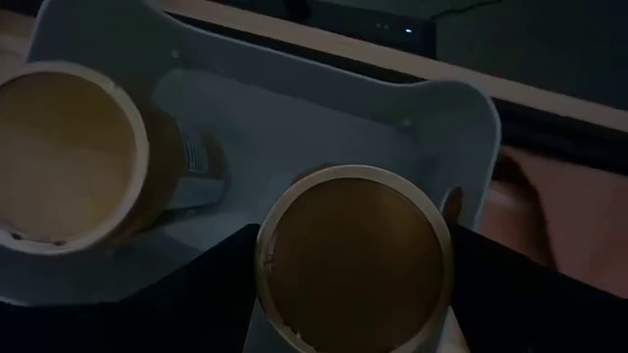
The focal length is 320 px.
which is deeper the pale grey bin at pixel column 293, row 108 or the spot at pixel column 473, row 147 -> the pale grey bin at pixel column 293, row 108
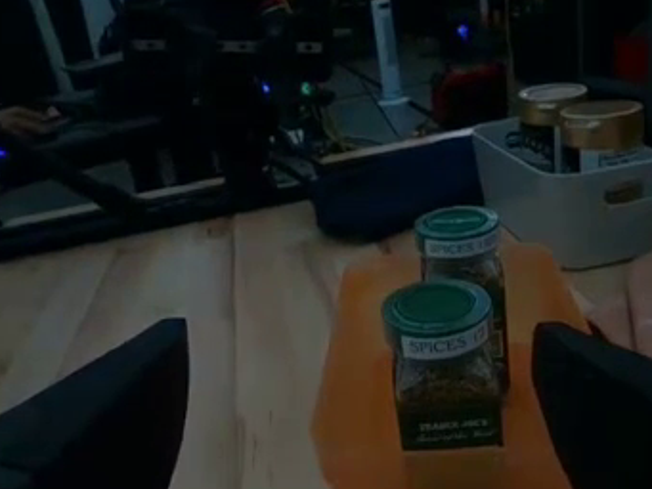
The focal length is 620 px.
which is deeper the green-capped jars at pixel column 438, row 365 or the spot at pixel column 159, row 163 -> the spot at pixel column 159, row 163
